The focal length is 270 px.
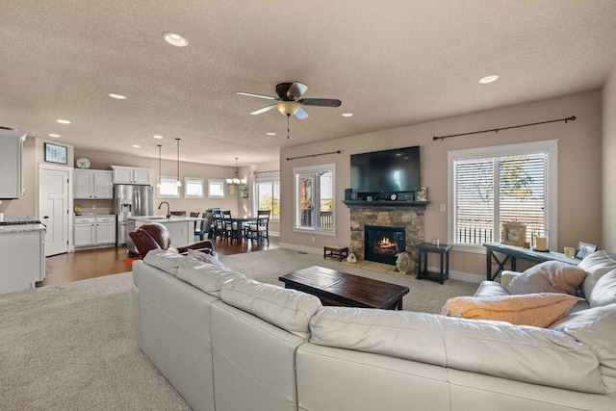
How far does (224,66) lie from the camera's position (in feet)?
9.24

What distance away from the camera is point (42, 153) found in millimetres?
6141

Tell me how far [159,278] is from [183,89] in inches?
97.7

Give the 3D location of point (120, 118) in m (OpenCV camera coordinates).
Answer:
(-3.18, -1.47, 4.62)

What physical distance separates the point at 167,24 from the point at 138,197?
7.06 metres

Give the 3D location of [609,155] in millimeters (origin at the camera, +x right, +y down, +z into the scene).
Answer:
(3361, -557, 3029)

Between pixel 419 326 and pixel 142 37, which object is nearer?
pixel 419 326

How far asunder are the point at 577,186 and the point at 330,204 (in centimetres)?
418

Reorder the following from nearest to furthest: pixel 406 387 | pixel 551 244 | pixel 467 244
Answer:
pixel 406 387 < pixel 551 244 < pixel 467 244

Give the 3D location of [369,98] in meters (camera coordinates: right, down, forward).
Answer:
(0.83, -1.45, 3.69)

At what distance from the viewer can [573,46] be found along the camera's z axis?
8.00 ft

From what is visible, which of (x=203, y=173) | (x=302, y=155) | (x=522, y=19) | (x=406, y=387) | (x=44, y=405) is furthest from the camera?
(x=203, y=173)

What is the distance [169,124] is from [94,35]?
9.14ft

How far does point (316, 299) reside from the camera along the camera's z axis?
123 centimetres

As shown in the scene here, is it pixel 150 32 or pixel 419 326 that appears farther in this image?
pixel 150 32

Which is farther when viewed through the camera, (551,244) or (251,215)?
(251,215)

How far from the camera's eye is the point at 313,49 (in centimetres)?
249

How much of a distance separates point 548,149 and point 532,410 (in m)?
4.24

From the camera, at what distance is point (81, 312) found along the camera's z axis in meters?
3.15

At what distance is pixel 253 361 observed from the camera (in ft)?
3.95

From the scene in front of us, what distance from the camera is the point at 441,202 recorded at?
4.70 meters

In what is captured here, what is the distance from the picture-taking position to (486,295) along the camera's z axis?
223 centimetres

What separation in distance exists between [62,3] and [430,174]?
16.2 feet
